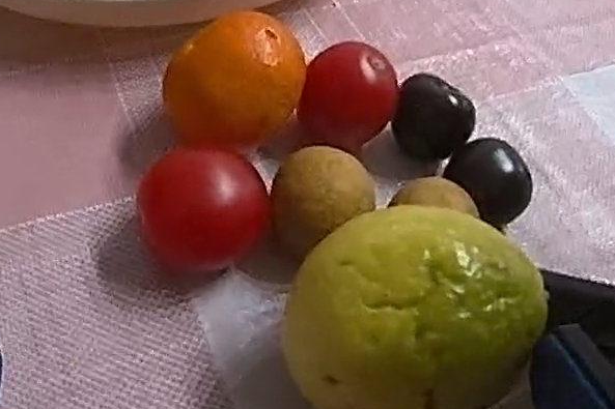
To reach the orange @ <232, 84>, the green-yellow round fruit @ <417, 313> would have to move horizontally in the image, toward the left.
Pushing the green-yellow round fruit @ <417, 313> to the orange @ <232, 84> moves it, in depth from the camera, farther
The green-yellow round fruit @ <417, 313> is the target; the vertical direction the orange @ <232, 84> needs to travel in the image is down.
